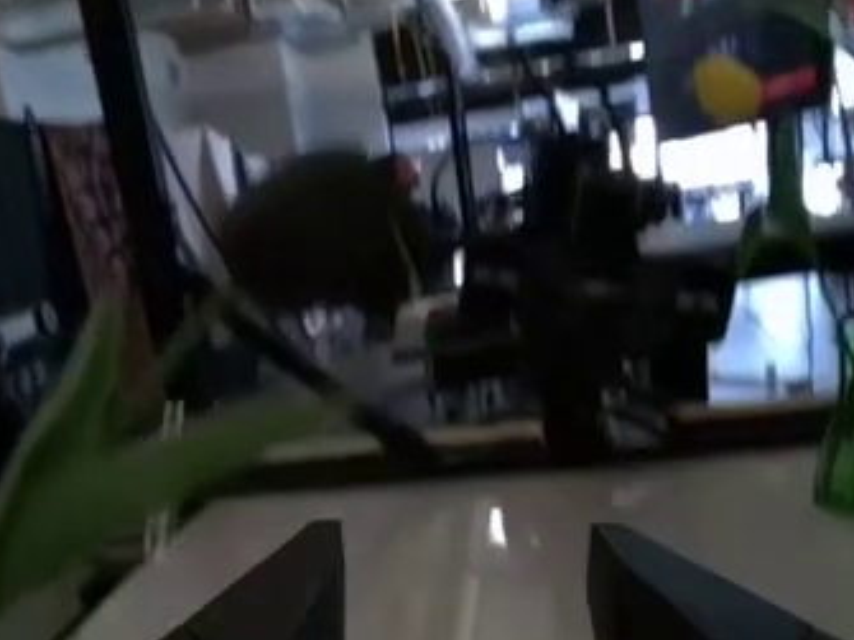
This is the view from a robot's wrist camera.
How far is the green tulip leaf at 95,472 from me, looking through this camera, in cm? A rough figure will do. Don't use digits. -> Seventeen centimetres
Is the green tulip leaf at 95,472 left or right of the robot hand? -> Left
